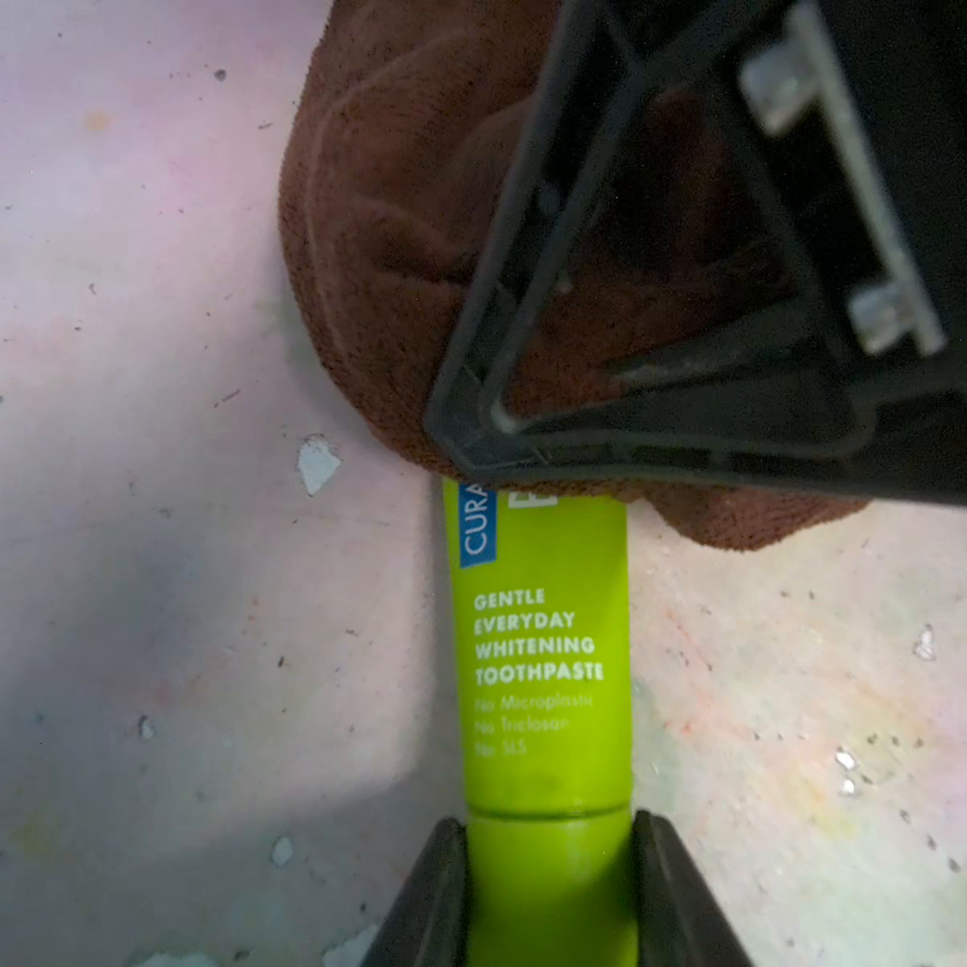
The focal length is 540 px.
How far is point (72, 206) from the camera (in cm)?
13.2
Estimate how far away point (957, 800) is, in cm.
10.8
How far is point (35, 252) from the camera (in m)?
0.129
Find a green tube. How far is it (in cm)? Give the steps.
Location: (537, 552)
Endpoints: (462, 726), (630, 720)
Apparent size = √((630 - 462)² + (726 - 720)²) = 168 px
Physical size ≈ 2.8 cm
Distance = focal length × physical size / apparent size = 540 × 2.8 / 168 = 9.0 cm
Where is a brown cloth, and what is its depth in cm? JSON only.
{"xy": [418, 89], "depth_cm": 10.1}
